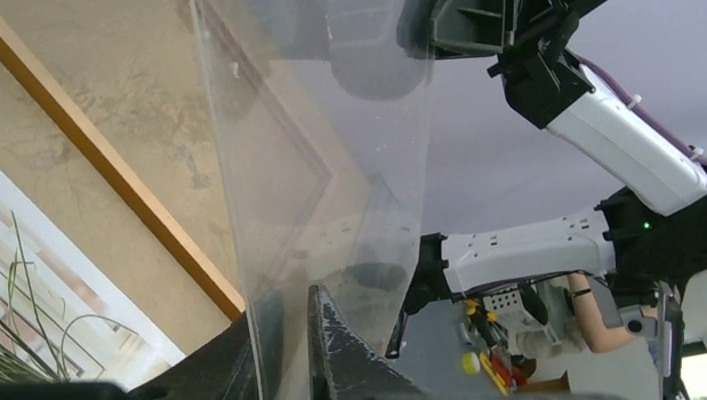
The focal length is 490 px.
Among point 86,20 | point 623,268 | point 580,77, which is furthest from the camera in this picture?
point 623,268

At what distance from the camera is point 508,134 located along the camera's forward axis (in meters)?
0.86

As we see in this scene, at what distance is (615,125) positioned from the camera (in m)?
0.47

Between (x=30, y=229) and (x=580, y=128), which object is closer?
(x=30, y=229)

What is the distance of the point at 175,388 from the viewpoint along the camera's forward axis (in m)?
0.07

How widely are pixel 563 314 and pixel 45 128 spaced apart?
4.336 ft

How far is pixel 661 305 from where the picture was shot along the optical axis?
72.5 cm

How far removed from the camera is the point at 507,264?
606mm

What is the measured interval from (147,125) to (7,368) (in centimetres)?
27.6

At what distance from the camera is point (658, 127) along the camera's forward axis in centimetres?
52.2

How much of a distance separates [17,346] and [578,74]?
19.39 inches

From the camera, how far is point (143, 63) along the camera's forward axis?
535 mm

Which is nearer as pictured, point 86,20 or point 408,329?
point 86,20

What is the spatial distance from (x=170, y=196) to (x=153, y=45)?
0.19 metres

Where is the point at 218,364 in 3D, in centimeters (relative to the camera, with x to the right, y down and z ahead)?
(-2.3, 2.8, 8.2)

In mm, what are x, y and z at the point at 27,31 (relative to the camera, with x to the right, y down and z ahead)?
(-294, -152, 425)

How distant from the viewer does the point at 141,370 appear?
1.278 ft

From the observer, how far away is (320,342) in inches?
3.73

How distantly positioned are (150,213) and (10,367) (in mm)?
176

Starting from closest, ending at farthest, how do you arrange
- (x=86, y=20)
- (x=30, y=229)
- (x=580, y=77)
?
(x=30, y=229), (x=580, y=77), (x=86, y=20)

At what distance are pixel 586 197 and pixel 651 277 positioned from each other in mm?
350

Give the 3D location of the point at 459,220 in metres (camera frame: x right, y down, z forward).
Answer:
(0.205, 0.040, 0.974)

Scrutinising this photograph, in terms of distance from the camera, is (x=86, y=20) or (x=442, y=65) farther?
(x=442, y=65)
